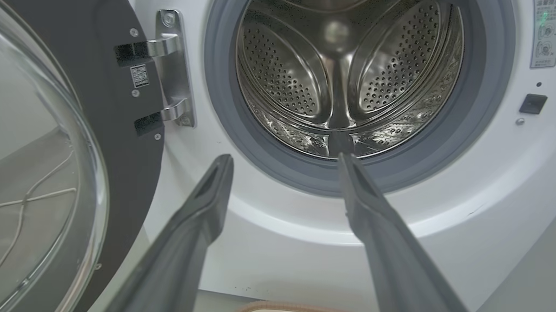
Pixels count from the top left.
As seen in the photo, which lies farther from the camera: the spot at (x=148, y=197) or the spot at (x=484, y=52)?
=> The spot at (x=148, y=197).
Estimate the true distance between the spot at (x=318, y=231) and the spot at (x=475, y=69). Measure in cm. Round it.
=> Approximately 31 cm.
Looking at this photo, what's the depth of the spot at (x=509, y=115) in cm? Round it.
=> Approximately 29 cm.
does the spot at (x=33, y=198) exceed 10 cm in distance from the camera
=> Yes.
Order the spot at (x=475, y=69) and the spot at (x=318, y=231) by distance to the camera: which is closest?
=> The spot at (x=475, y=69).
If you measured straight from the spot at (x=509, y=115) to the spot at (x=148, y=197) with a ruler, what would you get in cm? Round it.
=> Approximately 43 cm.
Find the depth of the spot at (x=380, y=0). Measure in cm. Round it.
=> Approximately 56 cm.
